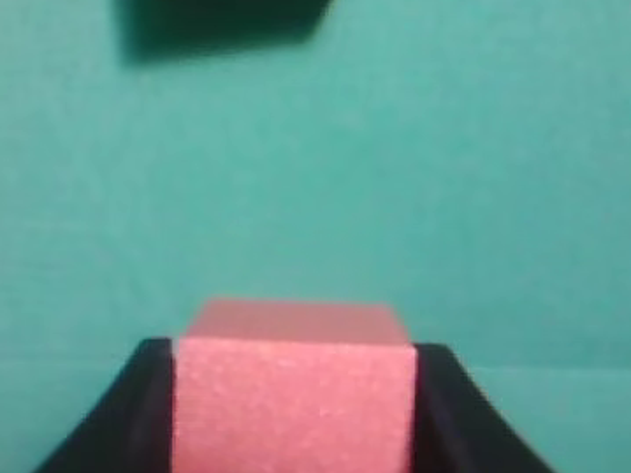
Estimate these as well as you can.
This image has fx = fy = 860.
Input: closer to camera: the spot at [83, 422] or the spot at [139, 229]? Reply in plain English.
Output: Comparing the spot at [83, 422] and the spot at [139, 229], the smaller distance from the camera belongs to the spot at [83, 422].
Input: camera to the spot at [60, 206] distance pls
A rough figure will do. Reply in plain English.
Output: The spot at [60, 206] is at a depth of 14cm.
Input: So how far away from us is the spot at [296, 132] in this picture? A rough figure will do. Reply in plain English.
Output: Looking through the camera, the spot at [296, 132] is about 14cm away.
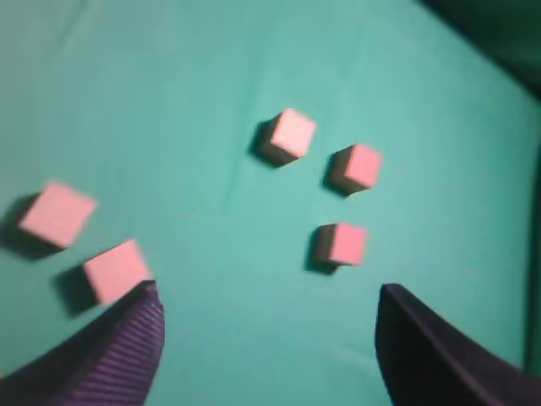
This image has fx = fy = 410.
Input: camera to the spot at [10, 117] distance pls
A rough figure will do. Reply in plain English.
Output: The spot at [10, 117] is at a depth of 28cm.
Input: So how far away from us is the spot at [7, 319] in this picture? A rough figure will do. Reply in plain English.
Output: Looking through the camera, the spot at [7, 319] is about 26cm away.
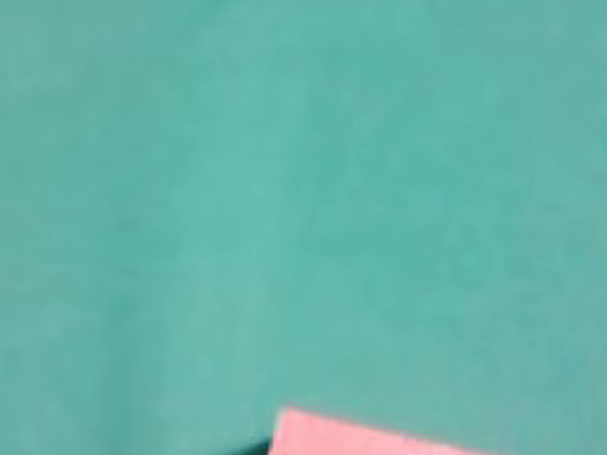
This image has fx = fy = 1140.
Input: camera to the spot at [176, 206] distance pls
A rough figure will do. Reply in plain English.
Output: The spot at [176, 206] is at a depth of 17cm.
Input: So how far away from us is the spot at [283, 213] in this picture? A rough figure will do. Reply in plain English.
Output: Looking through the camera, the spot at [283, 213] is about 17cm away.
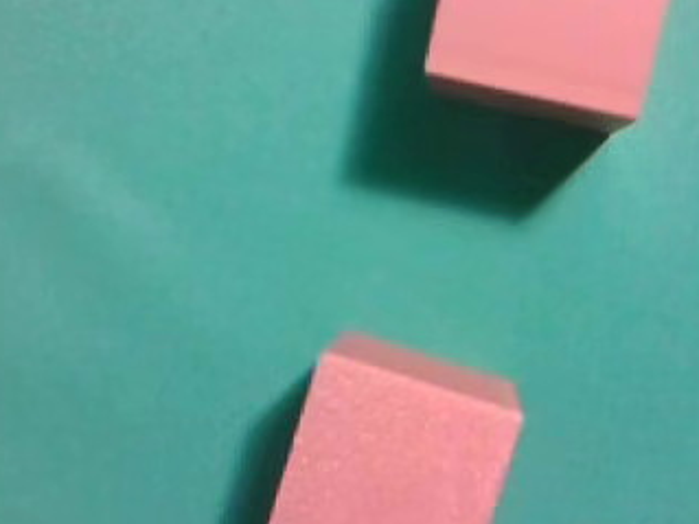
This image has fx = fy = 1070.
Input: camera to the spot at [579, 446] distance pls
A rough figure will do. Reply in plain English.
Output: The spot at [579, 446] is at a depth of 18cm.
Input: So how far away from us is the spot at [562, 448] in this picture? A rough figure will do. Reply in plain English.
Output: Looking through the camera, the spot at [562, 448] is about 18cm away.
